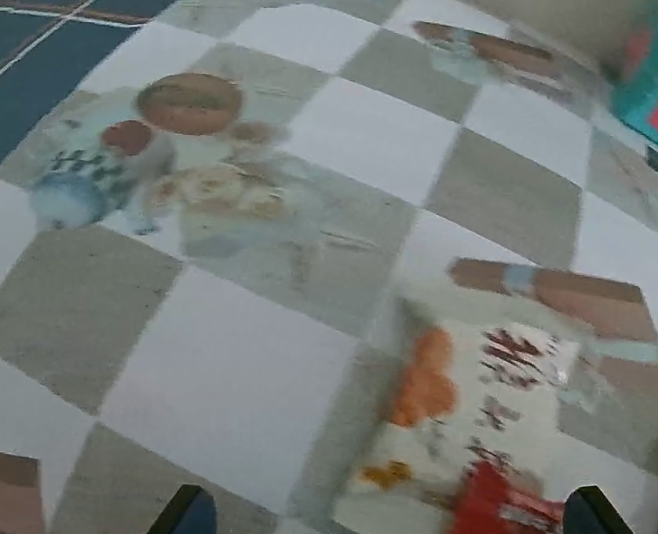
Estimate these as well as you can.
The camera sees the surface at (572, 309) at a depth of 0.173 m.
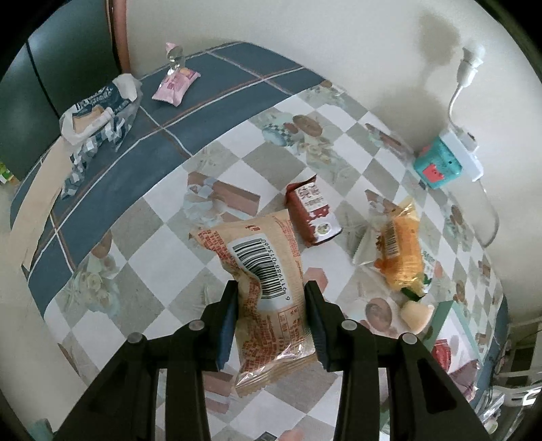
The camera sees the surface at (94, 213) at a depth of 0.192 m.
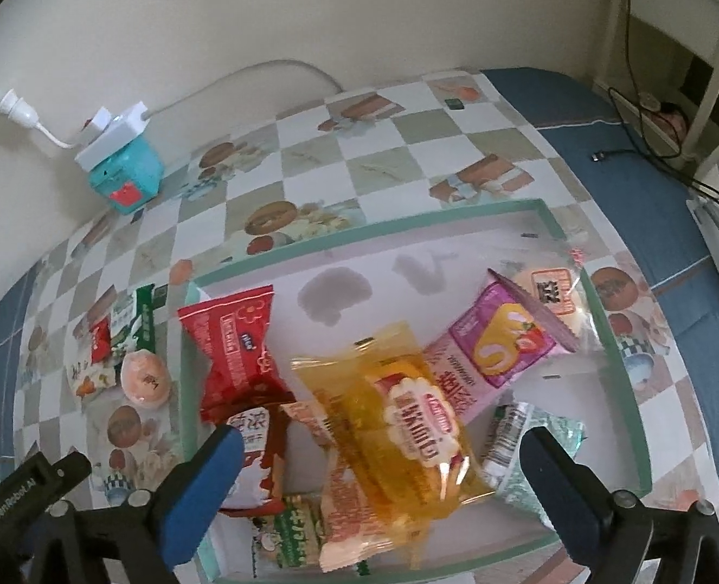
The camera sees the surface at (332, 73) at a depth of 0.383 m.
